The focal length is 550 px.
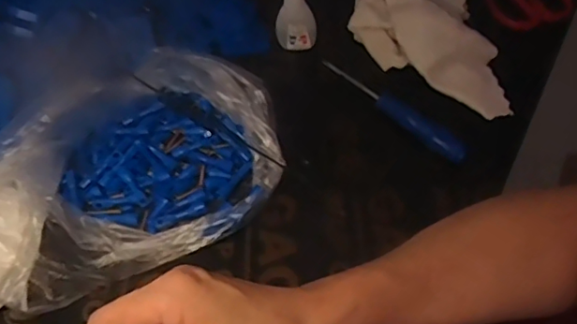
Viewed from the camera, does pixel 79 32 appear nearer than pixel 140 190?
No

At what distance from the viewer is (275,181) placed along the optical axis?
0.41 meters

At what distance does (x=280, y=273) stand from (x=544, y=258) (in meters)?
0.18

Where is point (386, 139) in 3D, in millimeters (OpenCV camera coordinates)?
(80, -19, 438)

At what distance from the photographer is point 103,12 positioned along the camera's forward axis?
521 mm

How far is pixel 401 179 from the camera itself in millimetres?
421

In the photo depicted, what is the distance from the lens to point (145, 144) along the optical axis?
0.44m

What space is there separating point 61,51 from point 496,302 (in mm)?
413

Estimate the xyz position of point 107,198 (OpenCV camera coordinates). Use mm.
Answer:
(-132, 27, 426)

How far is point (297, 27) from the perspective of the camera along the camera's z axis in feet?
1.60

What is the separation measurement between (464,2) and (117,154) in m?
0.34

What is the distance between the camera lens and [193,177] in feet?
1.42

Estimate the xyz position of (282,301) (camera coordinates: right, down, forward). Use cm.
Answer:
(-0.3, 7.5, 30.0)

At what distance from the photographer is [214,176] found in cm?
42.9

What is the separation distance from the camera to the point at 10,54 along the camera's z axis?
498 mm

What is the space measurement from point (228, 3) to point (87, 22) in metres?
0.13

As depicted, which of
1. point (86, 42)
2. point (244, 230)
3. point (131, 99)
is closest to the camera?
point (244, 230)

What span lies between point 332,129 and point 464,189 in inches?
4.64

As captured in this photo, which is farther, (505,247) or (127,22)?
(127,22)

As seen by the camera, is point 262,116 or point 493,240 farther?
point 262,116

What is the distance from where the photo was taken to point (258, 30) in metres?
0.52

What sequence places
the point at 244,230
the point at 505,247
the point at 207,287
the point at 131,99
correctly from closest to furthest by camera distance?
the point at 207,287
the point at 505,247
the point at 244,230
the point at 131,99

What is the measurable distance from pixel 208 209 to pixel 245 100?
0.09 meters
